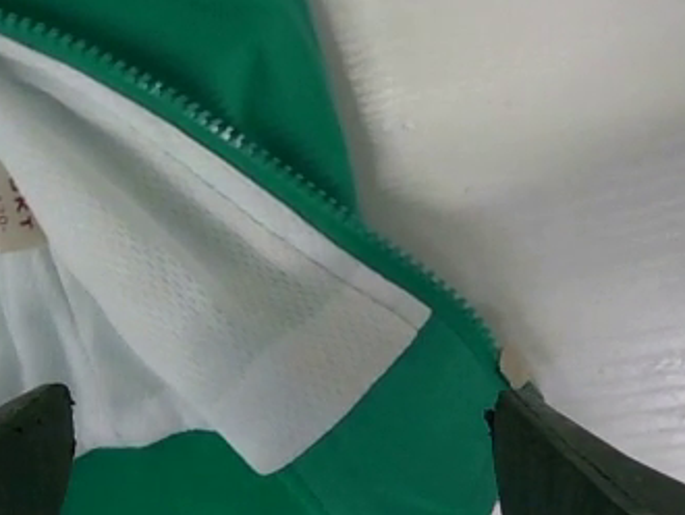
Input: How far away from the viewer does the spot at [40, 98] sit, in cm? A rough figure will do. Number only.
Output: 20
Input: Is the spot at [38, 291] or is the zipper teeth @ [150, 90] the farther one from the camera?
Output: spot at [38, 291]
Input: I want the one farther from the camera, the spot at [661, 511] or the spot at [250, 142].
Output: spot at [250, 142]
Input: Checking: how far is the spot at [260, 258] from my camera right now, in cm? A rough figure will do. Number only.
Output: 20
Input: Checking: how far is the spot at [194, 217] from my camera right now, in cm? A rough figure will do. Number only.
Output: 20
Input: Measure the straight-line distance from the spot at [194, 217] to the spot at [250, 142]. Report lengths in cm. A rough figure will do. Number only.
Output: 3
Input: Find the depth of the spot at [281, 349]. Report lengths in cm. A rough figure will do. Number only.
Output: 20
